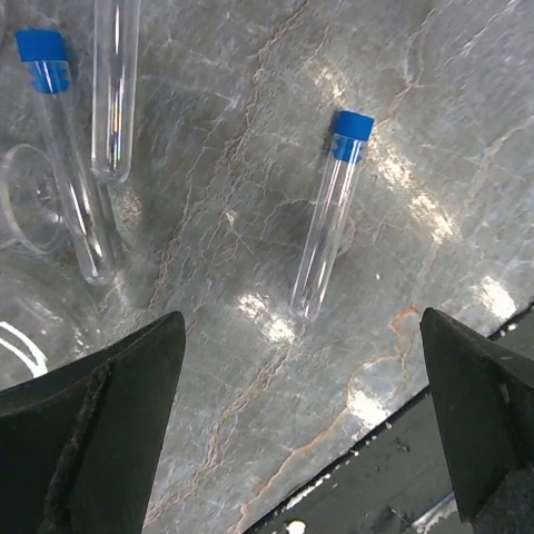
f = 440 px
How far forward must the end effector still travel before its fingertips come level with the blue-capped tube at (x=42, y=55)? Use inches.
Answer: I'd say 2.1in.
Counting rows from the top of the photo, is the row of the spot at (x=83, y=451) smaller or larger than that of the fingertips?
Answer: The row number is larger for the spot at (x=83, y=451).
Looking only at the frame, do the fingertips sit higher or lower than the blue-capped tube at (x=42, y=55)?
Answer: The fingertips are lower in the frame.
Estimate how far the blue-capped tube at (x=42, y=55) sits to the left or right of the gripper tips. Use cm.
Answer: About 8.0cm left, I think.
